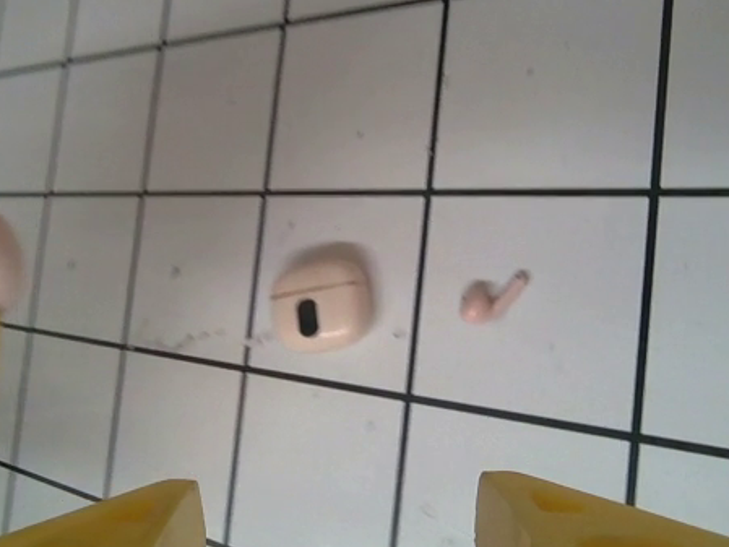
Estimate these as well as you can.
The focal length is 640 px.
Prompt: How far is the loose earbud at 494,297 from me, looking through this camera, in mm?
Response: 296 mm

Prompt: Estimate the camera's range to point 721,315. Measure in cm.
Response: 25.5 cm

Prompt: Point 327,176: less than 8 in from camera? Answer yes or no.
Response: No

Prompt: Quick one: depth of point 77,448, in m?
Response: 0.414 m

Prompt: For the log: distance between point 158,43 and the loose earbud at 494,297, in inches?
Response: 11.2 in

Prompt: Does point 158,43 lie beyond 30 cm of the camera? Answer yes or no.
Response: Yes

